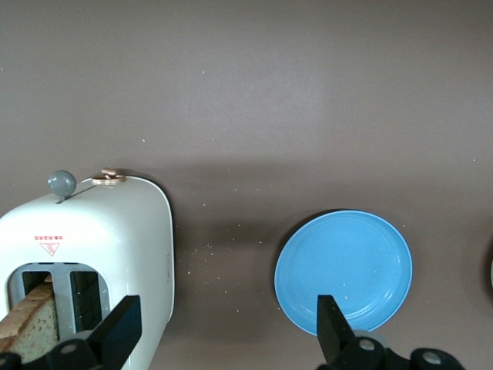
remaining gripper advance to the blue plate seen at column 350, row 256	27.0 cm
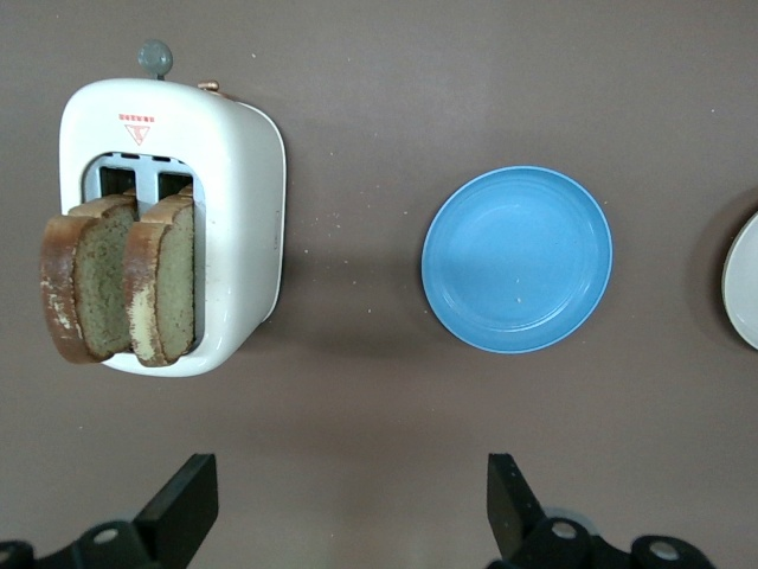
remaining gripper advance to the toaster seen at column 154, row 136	16.1 cm
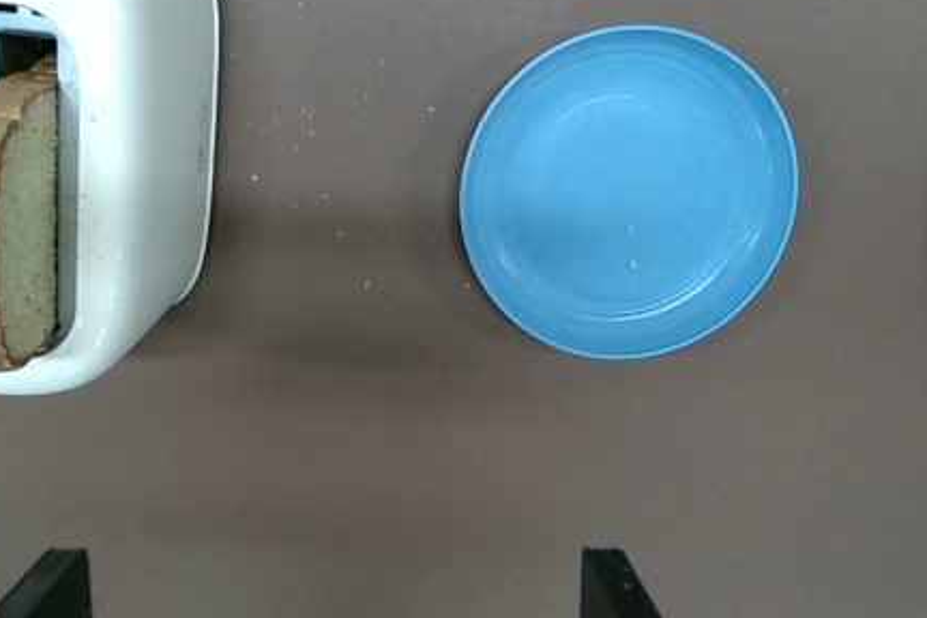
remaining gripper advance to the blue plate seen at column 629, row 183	34.6 cm
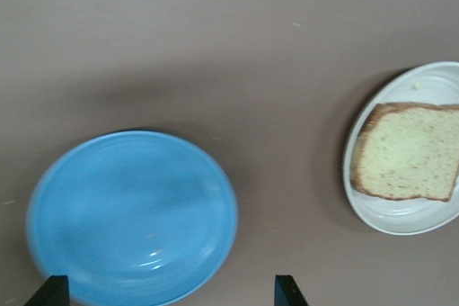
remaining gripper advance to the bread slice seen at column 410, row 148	23.4 cm
